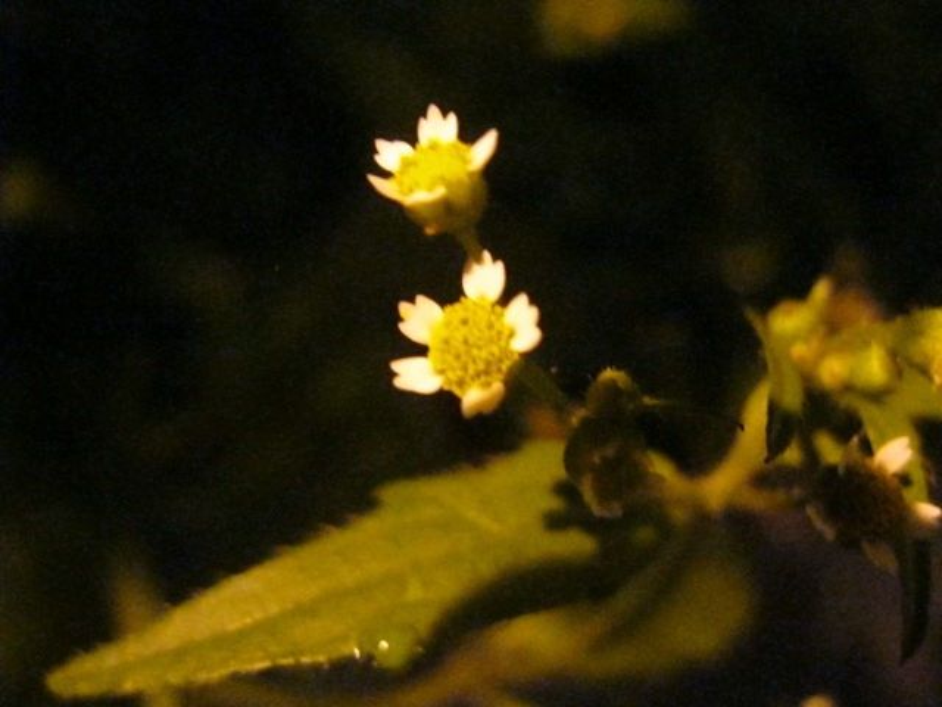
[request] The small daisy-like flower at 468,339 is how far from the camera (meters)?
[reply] 0.078 m
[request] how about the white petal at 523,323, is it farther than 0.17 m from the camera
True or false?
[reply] false
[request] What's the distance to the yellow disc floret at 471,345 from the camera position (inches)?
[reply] 3.1 in
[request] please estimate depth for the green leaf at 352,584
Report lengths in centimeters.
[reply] 8.2 cm
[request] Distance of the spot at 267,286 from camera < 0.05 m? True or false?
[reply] false
